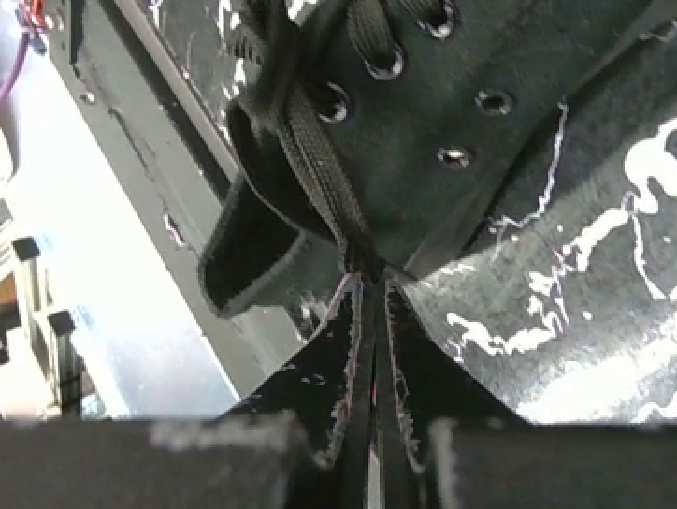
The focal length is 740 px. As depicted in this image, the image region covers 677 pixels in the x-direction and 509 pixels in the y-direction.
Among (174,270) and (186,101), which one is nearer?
(186,101)

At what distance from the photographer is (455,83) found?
0.151 metres

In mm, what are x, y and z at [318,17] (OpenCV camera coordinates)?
(-4, -51, 154)

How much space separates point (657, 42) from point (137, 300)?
1.651ft

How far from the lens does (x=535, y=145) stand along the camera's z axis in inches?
7.97

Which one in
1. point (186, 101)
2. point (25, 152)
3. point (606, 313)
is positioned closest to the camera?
point (606, 313)

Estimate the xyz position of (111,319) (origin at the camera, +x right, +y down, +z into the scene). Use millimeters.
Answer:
(-210, 59, 700)

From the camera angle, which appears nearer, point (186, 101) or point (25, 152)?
point (186, 101)

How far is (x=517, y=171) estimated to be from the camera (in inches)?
8.33

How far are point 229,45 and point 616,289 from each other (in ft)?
0.689

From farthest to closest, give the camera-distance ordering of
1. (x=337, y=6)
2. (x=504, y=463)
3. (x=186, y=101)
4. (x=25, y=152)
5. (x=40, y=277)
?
(x=40, y=277) → (x=25, y=152) → (x=186, y=101) → (x=337, y=6) → (x=504, y=463)

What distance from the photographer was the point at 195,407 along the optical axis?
57.2cm

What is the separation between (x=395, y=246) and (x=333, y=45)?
64 mm

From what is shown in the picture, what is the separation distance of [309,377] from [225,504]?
2.39 inches

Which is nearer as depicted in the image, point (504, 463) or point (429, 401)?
point (504, 463)

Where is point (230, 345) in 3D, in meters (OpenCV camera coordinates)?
(-0.064, 0.054, 0.454)

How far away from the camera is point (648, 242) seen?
7.21 inches

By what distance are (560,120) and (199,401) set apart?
0.423m

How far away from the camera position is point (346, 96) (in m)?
0.162

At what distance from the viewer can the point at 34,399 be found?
1052 millimetres

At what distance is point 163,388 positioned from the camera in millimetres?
628

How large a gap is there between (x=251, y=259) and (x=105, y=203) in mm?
378

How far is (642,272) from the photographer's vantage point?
7.42 inches
